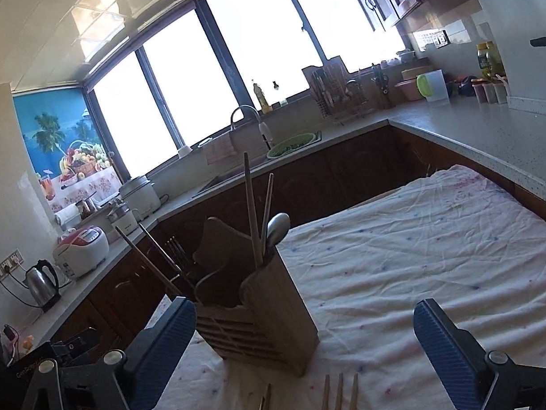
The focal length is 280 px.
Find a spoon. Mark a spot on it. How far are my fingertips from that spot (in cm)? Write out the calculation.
Where the fingertips would meet: at (305, 297), depth ≈ 12.9 cm
Spoon: at (277, 228), depth ≈ 26.9 cm
Ahead = object depth - fingertip depth = 26.9 - 12.9 = 14.0 cm
Right of the fingertips ≈ -2.6 cm
Down from the fingertips ≈ -3.0 cm
Straight-line distance = √(ahead² + right² + down²) = √(14.0² + (-2.6)² + (-3.0)²) = 14.6 cm
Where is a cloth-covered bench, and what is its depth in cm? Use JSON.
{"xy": [453, 272], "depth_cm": 31.5}
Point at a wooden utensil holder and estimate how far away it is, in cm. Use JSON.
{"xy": [253, 317], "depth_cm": 24.5}
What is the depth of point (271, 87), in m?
1.76
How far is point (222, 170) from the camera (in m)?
1.93
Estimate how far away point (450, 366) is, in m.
0.07
